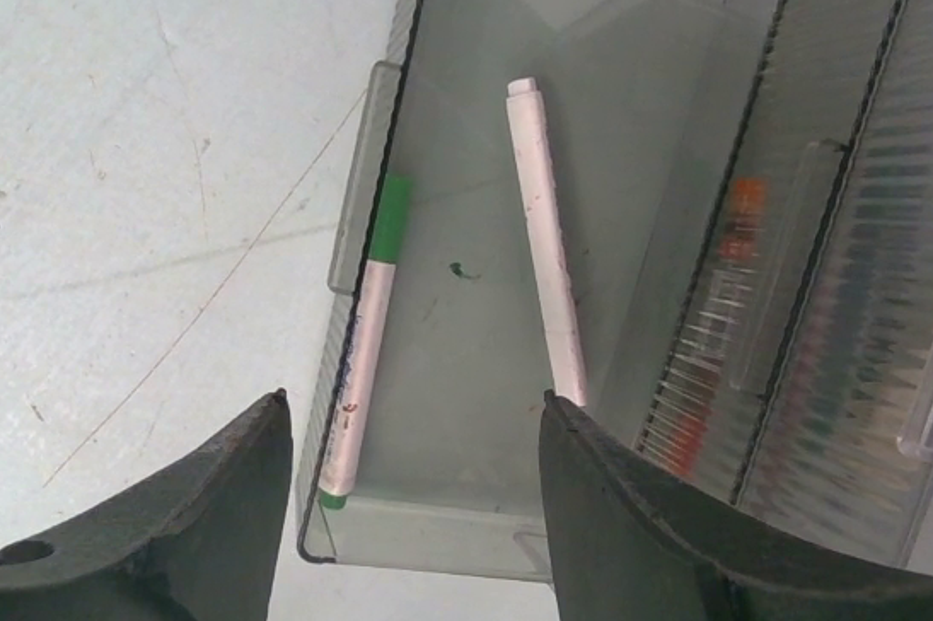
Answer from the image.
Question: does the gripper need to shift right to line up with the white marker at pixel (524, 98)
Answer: Yes.

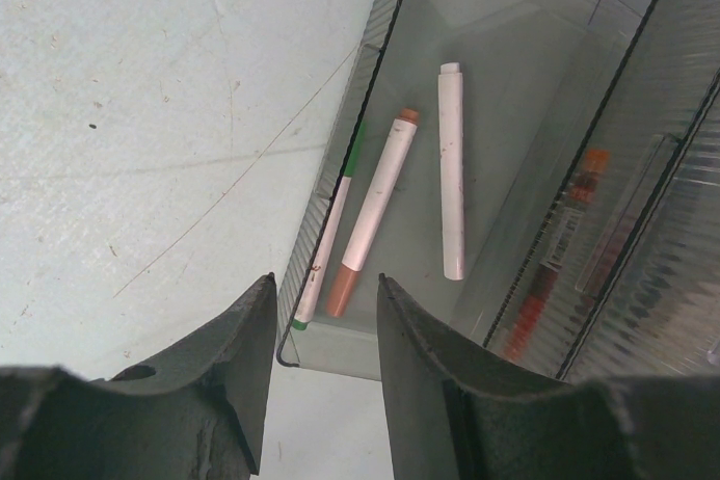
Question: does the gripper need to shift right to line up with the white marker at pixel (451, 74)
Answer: Yes.

